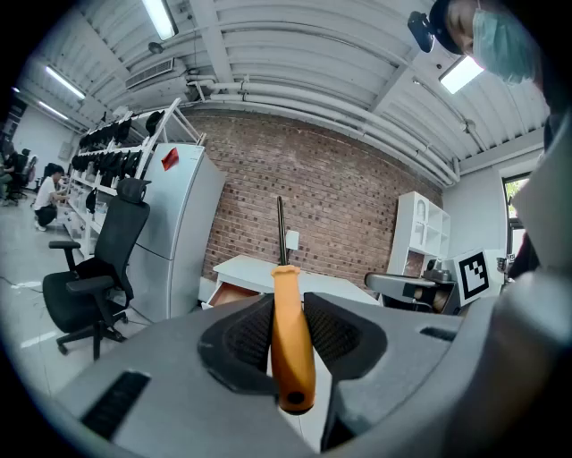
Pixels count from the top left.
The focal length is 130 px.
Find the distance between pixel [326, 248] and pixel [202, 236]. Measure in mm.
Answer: 1304 mm or so.
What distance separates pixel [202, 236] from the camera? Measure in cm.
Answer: Roughly 118.3 cm from the viewpoint.
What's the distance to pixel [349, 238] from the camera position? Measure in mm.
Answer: It's about 1493 mm away.
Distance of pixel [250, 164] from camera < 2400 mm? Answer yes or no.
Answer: yes
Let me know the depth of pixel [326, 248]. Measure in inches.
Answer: The camera is 57.8 in from pixel [326, 248].
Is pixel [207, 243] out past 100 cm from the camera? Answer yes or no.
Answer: yes
